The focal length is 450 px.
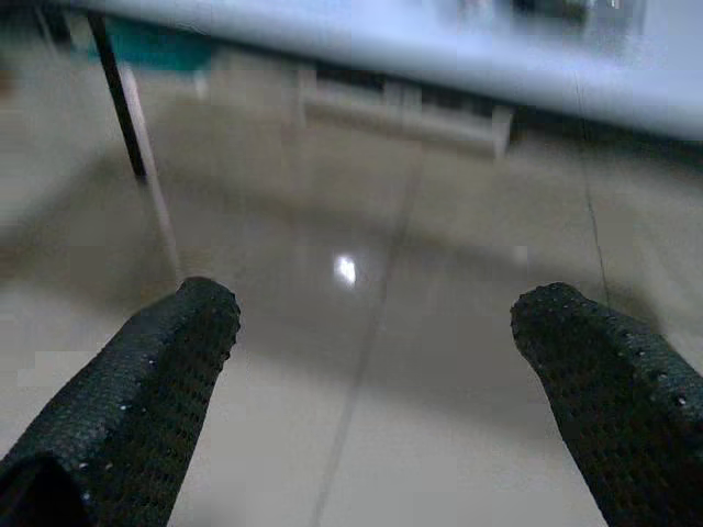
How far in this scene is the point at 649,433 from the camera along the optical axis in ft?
0.210

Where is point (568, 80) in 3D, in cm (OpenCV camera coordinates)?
(12.6, -10.2, 25.0)

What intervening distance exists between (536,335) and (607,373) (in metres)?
0.022

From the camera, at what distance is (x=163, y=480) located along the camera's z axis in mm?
67

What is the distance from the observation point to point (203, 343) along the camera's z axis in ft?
0.274

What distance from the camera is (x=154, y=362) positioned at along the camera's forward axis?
66mm

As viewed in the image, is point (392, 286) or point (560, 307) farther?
point (392, 286)

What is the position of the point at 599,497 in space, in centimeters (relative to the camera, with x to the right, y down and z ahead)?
(4.2, 4.0, 7.3)

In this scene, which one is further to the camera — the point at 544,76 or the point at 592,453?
the point at 544,76

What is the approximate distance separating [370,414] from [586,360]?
2.648 feet

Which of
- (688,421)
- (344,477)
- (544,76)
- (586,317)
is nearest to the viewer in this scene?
(688,421)

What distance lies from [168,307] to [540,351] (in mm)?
75

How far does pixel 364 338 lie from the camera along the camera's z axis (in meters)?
0.946

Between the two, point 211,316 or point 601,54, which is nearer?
point 211,316

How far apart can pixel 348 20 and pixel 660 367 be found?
28.0 cm

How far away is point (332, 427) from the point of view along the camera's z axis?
0.819m

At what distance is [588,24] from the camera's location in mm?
271

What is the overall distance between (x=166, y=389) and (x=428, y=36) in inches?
10.77

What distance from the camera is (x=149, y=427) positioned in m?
0.063

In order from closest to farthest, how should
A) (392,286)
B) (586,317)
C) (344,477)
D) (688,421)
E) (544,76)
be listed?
1. (688,421)
2. (586,317)
3. (544,76)
4. (344,477)
5. (392,286)

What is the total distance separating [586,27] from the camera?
27.2cm

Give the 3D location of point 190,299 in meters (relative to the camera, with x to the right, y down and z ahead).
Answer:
(-0.030, 0.008, 0.085)

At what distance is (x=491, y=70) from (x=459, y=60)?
0.019 m
